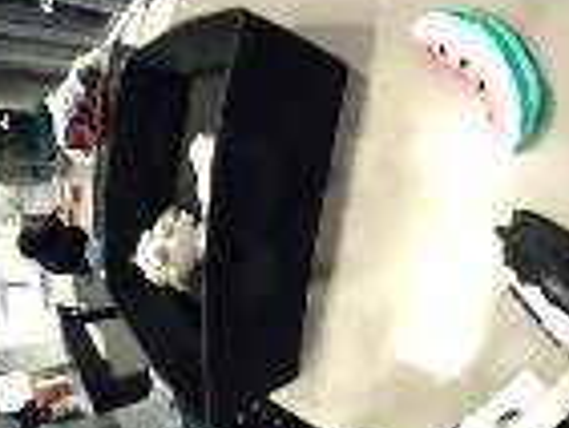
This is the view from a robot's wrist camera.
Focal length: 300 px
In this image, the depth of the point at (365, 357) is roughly 30 cm.
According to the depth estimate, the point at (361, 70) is 30 cm from the camera.
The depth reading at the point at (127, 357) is 308 cm.
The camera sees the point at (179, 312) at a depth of 52 cm.
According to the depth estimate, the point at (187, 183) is 56 cm from the camera.
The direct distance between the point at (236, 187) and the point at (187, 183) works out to 34 cm.
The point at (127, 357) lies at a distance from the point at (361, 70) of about 373 cm.
